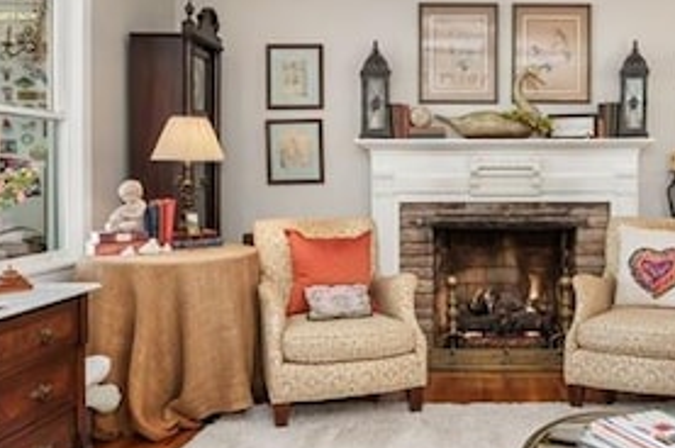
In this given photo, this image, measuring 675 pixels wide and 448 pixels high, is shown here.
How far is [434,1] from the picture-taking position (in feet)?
14.2

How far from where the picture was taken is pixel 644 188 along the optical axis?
162 inches

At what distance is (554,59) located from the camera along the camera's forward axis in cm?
418

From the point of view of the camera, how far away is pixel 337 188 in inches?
181

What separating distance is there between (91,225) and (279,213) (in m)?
1.22

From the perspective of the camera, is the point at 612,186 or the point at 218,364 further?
the point at 612,186

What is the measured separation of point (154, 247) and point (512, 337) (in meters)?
2.14

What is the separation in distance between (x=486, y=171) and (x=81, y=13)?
2.28m

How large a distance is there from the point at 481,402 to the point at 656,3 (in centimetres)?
277

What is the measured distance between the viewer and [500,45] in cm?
426

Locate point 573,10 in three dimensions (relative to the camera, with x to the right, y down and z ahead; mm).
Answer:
(1538, -1393, 4135)

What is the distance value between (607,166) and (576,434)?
8.20ft

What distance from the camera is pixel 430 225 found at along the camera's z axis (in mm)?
4206

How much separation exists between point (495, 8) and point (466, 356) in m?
2.23

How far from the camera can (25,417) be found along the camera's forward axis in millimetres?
2534

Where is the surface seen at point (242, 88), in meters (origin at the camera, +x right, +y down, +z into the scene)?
(-0.57, -0.90, 4.64)

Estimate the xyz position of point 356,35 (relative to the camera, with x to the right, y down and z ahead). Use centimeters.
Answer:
(15, -124, 446)

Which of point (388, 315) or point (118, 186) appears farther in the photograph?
point (118, 186)

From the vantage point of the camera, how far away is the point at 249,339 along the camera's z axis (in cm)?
343

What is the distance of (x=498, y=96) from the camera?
169 inches

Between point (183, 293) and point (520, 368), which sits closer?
point (183, 293)
